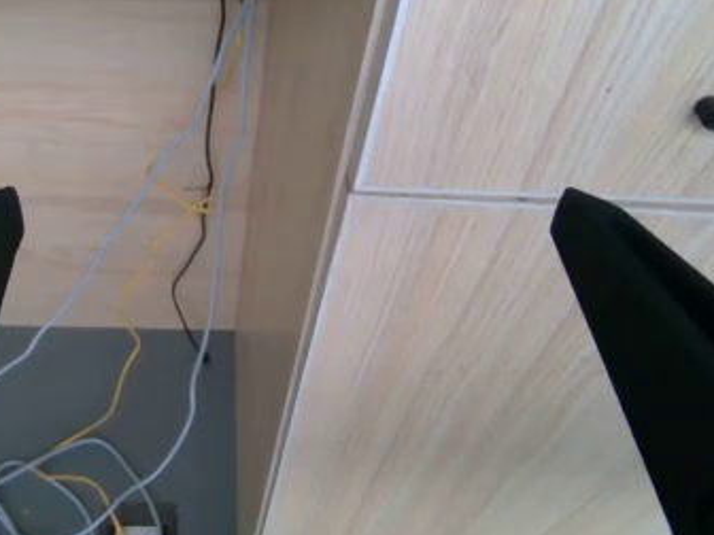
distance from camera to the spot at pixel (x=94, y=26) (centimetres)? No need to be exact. 79
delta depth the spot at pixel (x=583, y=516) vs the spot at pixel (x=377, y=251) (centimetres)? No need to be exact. 32
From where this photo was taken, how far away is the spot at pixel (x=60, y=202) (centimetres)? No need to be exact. 98
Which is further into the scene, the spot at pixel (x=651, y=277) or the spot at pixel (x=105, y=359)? spot at pixel (x=105, y=359)
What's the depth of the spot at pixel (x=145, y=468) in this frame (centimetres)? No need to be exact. 106
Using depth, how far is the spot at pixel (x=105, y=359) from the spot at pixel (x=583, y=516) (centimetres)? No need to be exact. 75
